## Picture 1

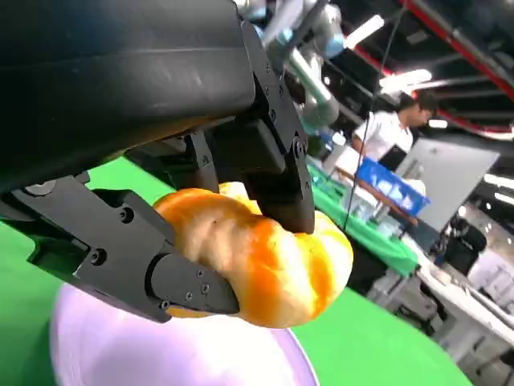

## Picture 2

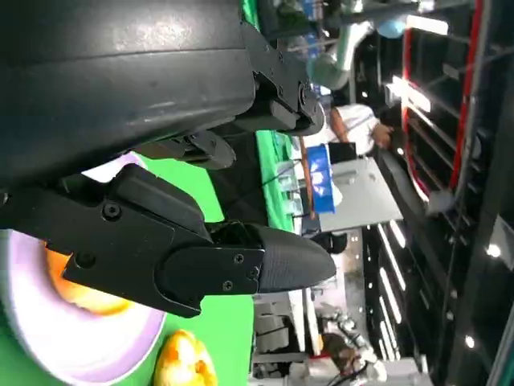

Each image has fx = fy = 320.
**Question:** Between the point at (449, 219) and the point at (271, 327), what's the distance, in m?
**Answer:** about 3.034 metres

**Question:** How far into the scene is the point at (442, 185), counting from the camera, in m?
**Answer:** about 4.858 metres

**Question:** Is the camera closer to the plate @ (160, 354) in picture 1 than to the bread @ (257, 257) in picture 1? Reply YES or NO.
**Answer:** NO

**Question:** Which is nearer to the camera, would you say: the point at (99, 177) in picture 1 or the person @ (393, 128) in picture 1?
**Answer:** the point at (99, 177) in picture 1

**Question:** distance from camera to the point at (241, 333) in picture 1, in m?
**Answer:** about 0.268 metres

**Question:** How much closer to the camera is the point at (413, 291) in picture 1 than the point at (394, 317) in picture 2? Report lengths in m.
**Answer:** 1.781 metres

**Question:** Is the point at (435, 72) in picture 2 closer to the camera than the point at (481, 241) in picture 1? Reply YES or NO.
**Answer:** NO

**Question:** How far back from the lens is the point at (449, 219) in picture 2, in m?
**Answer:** about 4.604 metres

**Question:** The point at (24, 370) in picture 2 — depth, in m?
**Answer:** about 0.192 metres

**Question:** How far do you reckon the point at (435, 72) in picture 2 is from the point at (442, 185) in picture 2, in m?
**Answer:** about 1.782 metres

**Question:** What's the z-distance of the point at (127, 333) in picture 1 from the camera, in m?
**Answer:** about 0.201 metres

